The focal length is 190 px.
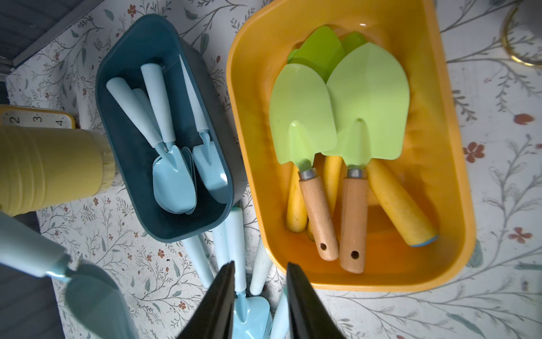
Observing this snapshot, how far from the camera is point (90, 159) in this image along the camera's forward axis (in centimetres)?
29.2

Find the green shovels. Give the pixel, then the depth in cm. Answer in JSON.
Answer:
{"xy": [366, 102], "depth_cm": 17.1}

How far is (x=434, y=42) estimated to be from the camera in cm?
12.8

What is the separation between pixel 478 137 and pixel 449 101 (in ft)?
0.284

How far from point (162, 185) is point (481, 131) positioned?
0.367m

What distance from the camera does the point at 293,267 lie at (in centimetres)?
9.0

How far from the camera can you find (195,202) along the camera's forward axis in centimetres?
26.0

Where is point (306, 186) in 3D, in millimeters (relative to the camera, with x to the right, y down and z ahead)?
(42, 18, 183)

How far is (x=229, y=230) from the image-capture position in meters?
0.255

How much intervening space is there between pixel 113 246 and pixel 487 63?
615 millimetres

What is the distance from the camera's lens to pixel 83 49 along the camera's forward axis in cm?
36.4

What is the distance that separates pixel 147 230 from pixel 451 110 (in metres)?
0.331

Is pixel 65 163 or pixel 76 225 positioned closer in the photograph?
pixel 65 163

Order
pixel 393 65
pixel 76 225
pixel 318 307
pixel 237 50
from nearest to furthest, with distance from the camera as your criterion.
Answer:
1. pixel 318 307
2. pixel 393 65
3. pixel 237 50
4. pixel 76 225

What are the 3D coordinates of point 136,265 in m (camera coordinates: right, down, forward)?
(-0.250, 0.183, 0.377)

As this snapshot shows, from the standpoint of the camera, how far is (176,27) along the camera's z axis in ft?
0.924

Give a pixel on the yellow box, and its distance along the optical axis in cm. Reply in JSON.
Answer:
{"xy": [249, 123], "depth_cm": 20.0}

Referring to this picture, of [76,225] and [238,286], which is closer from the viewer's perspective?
[238,286]

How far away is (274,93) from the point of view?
0.682 feet
